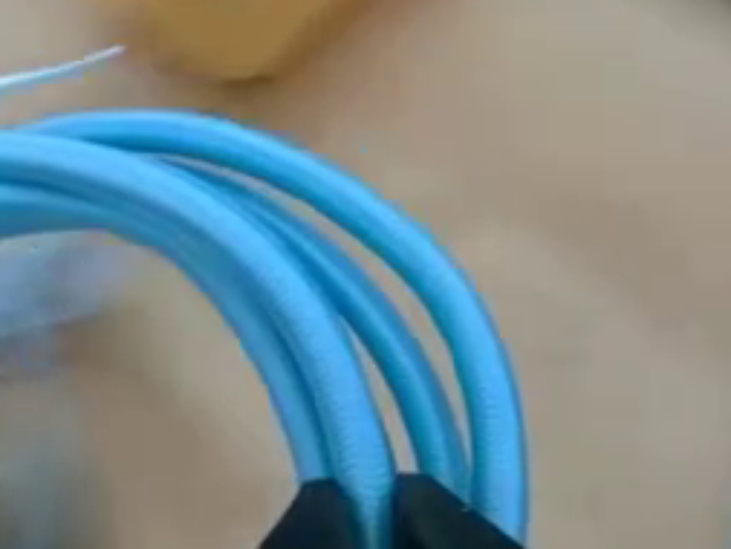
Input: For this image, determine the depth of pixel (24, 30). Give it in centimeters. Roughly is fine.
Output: 52 cm.
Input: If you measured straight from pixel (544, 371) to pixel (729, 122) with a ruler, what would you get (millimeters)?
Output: 136 mm.
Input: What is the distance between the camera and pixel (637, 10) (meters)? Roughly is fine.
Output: 0.45 m.
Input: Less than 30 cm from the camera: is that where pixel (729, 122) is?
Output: No.
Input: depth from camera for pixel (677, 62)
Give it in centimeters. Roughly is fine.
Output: 43 cm.
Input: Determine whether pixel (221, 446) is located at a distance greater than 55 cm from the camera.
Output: No.
